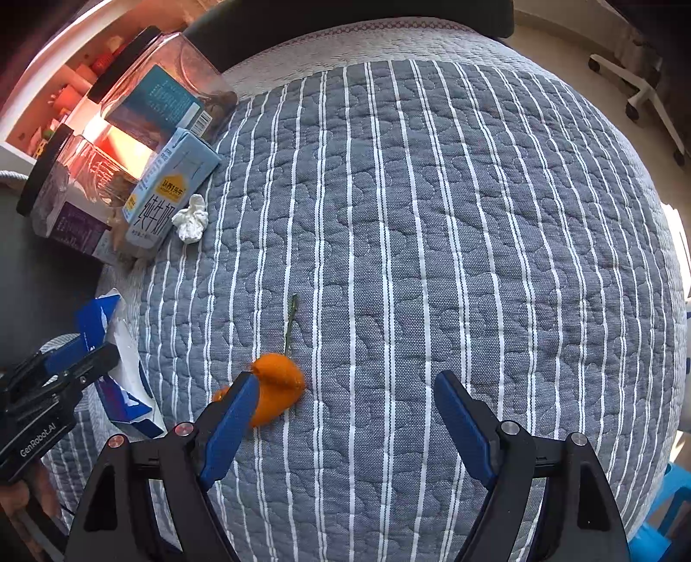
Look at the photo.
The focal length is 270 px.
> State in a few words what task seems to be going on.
Clearing items off a quilted surface
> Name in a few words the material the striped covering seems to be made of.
Quilted fabric
> How far is the thin green stem at (290,322) from point (321,254)? Use centimetres.
~4.7 cm.
> In the actual world, the grey striped quilt at (432,215) is how far from the orange peel at (276,389)? Use centimetres.
~14.1 cm.
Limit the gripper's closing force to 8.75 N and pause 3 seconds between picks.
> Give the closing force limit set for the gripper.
8.75 N
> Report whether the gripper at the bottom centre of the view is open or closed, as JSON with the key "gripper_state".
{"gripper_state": "open"}
> What's the distance from my viewpoint to the grey striped quilt at (432,215)? Use centimetres.
~15.5 cm.
